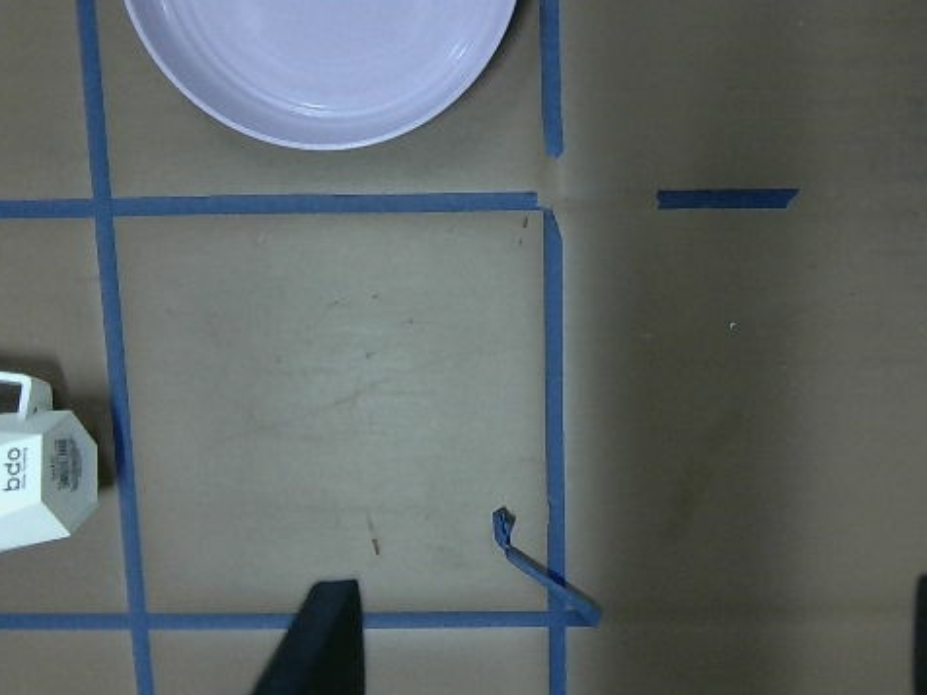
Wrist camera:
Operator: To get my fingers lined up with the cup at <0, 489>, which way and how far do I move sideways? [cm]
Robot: left by 29.1
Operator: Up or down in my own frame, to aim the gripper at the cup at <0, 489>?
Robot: down
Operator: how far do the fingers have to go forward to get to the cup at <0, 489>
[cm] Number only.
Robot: 27.0
